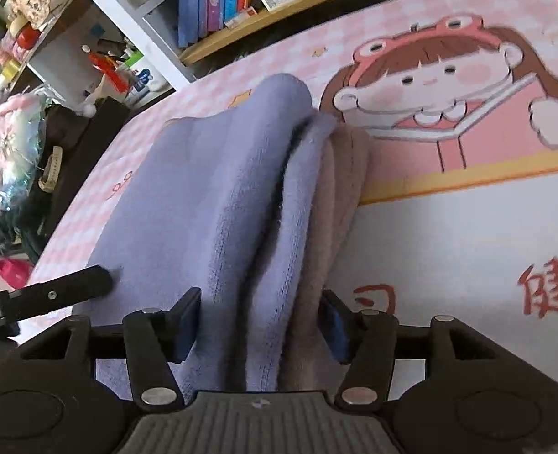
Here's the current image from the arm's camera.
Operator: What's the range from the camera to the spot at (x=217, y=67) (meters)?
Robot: 0.568 meters
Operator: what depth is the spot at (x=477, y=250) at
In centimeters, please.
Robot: 14.2 centimeters
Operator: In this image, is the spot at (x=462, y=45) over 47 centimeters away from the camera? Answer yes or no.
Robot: no
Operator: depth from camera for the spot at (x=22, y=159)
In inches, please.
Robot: 21.4 inches
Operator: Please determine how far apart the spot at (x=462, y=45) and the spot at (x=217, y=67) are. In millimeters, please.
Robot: 453 millimeters
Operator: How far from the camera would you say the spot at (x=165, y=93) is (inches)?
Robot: 26.1 inches
